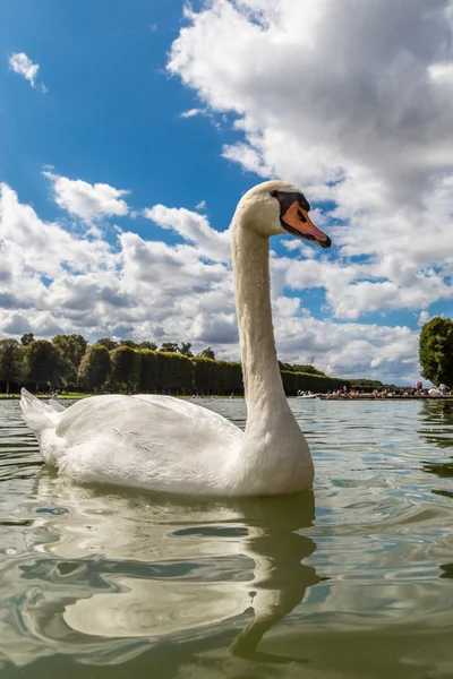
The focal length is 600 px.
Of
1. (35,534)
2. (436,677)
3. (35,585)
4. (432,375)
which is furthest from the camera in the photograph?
(432,375)

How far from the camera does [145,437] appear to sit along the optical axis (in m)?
5.19

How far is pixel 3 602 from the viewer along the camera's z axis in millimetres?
2459

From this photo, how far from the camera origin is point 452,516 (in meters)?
4.14

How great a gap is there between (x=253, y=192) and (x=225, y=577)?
11.3ft

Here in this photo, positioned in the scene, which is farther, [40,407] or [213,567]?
[40,407]

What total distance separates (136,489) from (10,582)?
91.7 inches

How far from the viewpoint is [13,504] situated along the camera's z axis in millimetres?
4621

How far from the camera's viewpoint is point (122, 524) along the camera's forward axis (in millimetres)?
3887

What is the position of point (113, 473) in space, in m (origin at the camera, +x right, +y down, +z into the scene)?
(-0.98, 1.17, 5.21)

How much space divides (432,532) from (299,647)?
1909mm

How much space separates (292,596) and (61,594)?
38.2 inches

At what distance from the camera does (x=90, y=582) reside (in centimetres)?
267

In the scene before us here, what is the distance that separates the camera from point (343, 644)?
2088mm

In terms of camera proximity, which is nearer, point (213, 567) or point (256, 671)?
point (256, 671)

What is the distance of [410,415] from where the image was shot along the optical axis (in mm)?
20234

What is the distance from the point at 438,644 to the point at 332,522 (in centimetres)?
184

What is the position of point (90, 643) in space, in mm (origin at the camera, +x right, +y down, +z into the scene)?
(-477, 1064, 2100)

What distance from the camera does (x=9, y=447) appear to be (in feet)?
30.2

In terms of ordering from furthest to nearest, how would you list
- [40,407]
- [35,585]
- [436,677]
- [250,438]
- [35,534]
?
[40,407] → [250,438] → [35,534] → [35,585] → [436,677]

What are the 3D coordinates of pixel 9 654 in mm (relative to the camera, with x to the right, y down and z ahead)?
(-735, 1069, 2033)

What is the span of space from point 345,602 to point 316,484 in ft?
9.91
